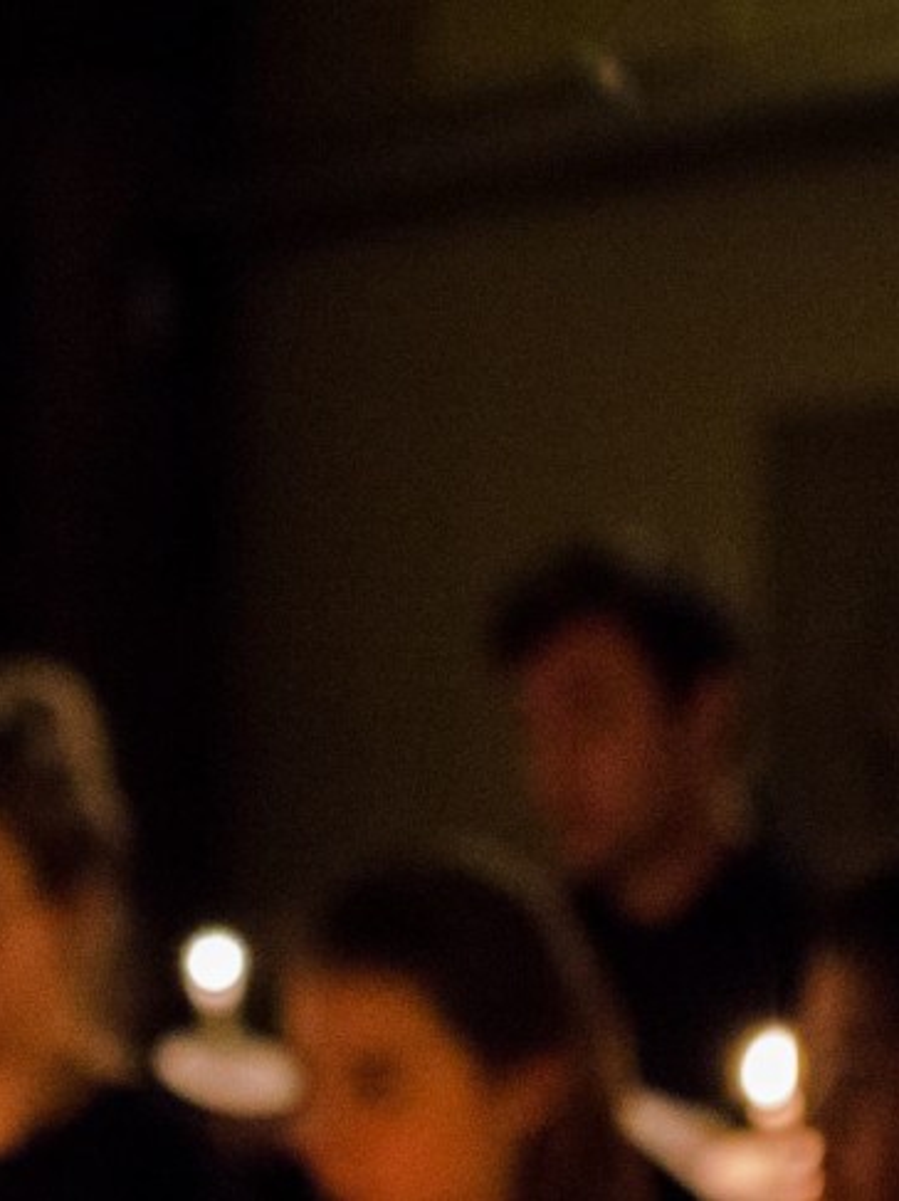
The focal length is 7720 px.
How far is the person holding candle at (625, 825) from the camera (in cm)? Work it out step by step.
Edge pixels: (568, 544), (732, 1109)
Physical size ≈ 38.3 cm
Size in the image = √((732 - 568)² + (1109 - 544)²) = 588 px
Depth = focal length × physical size / size in the image = 7720 × 38.3 / 588 = 502.9 cm
